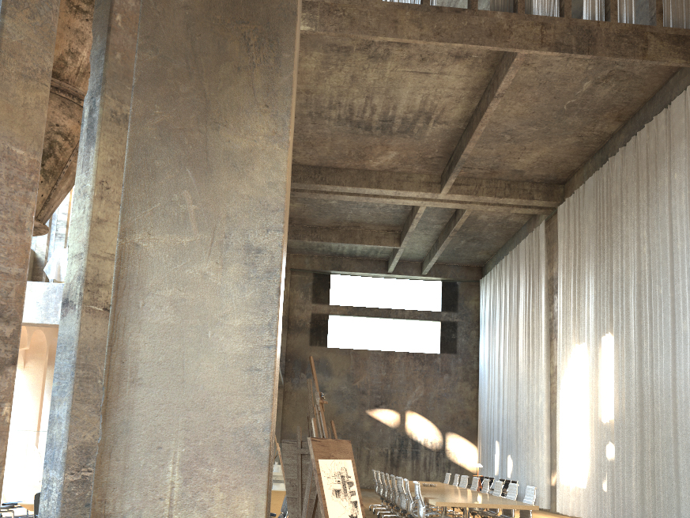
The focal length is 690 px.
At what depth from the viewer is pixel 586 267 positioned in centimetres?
1783

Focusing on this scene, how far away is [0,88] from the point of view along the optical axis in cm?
409

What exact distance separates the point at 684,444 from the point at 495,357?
1324 cm

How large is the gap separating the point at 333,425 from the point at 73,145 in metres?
4.48

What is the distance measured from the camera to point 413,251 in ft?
90.6

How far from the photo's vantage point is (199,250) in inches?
184

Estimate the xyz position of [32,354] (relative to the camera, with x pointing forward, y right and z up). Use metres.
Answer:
(13.49, -6.10, -1.87)

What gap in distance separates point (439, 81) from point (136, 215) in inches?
464

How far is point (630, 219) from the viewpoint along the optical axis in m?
15.6

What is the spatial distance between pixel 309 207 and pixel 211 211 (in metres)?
18.7

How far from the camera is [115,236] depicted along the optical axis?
19.6 feet

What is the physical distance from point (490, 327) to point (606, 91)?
500 inches

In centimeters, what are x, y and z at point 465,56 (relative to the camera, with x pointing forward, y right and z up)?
(1449, 241, 401)

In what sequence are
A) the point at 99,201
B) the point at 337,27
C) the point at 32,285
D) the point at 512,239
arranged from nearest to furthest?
the point at 99,201 < the point at 32,285 < the point at 337,27 < the point at 512,239

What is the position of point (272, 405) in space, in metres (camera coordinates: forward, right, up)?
(4.43, -0.47, -0.95)

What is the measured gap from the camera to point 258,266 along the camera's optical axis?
15.3 feet

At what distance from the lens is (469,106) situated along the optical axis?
646 inches

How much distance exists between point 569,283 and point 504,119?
16.3 ft

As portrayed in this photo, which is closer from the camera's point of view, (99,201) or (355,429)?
(99,201)

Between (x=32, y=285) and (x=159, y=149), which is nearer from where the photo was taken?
(x=159, y=149)

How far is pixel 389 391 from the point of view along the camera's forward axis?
91.6 feet

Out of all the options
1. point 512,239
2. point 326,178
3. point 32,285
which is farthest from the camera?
point 512,239

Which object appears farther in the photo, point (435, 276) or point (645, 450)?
point (435, 276)
